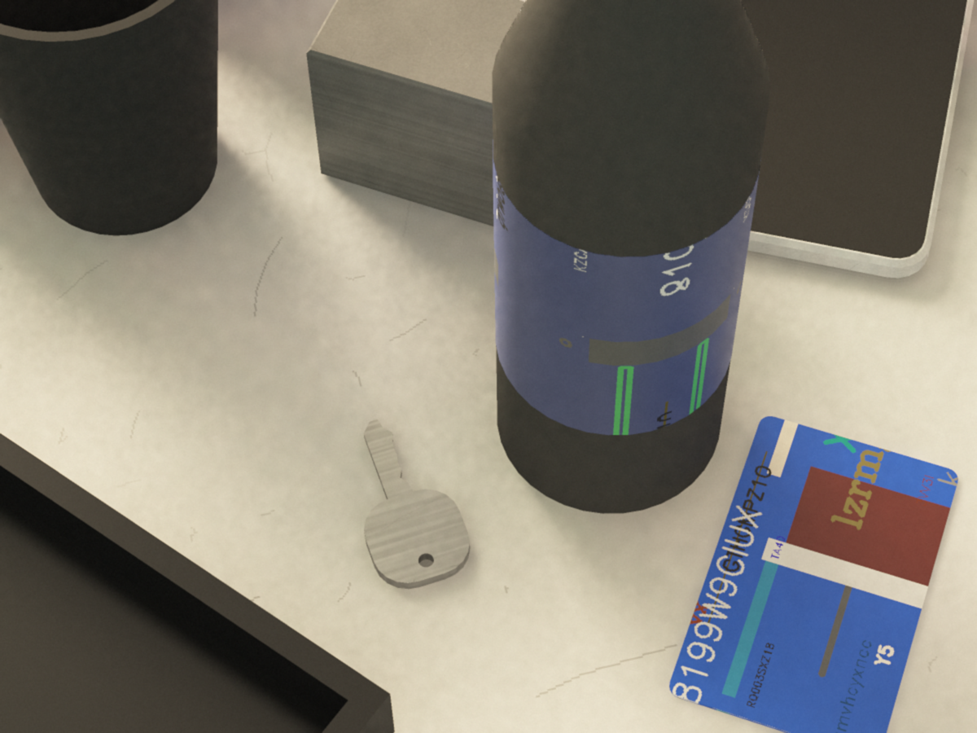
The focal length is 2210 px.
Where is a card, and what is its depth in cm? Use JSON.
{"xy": [815, 583], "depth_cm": 56.3}
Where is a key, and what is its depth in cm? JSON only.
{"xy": [410, 524], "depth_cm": 57.0}
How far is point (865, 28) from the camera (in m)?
0.653
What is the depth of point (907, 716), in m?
0.544
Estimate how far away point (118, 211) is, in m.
0.613
